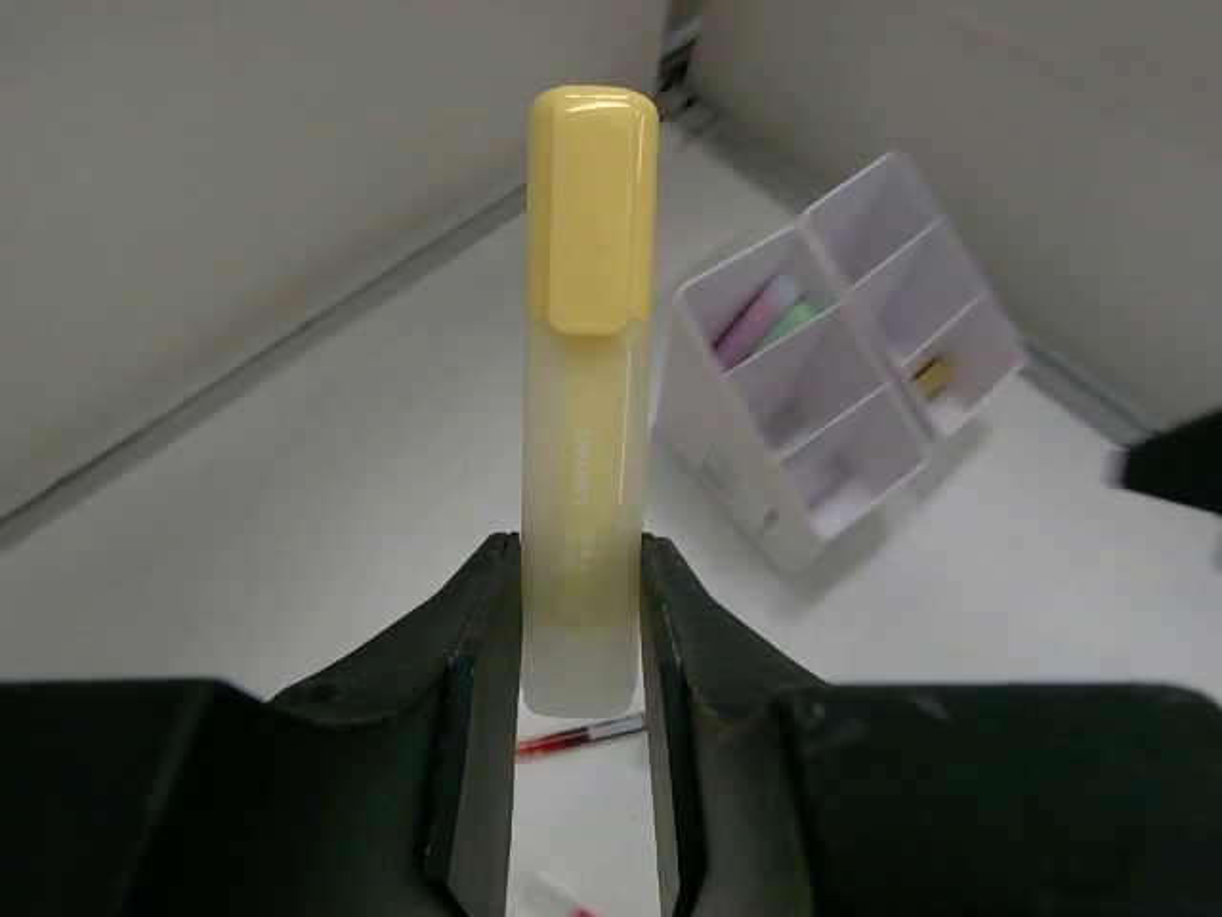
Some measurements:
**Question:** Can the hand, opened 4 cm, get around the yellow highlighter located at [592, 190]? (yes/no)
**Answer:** yes

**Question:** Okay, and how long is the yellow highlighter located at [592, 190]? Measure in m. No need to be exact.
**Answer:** Looks like 0.11 m.

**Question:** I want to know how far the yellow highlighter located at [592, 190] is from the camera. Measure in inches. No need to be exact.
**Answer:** The yellow highlighter located at [592, 190] sits about 5 in away.

